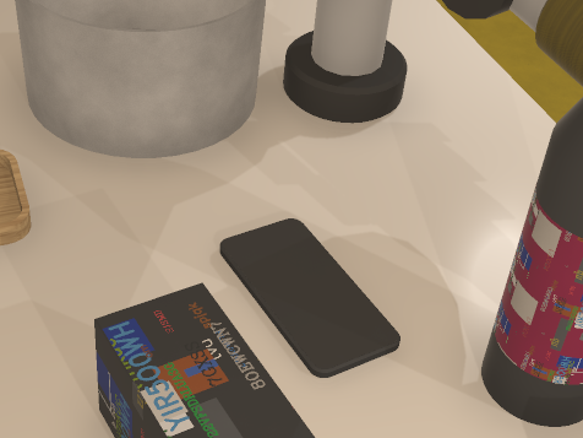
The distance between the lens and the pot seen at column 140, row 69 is 768 millimetres.
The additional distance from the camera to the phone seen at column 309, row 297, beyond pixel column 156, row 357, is 148 millimetres.
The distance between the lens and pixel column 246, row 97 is 854 millimetres.
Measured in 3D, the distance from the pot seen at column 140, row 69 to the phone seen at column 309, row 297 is 213 millimetres.
